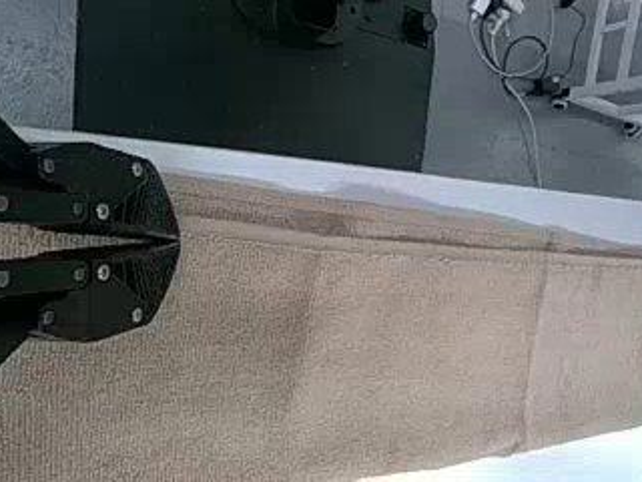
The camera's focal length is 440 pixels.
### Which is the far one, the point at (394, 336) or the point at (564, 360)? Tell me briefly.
The more distant is the point at (564, 360).

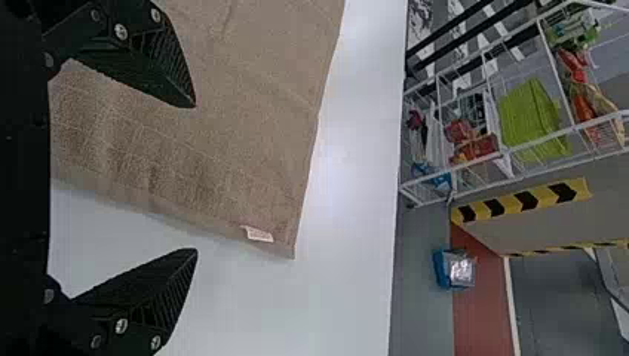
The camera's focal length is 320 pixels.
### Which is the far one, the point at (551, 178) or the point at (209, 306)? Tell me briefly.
The more distant is the point at (551, 178).

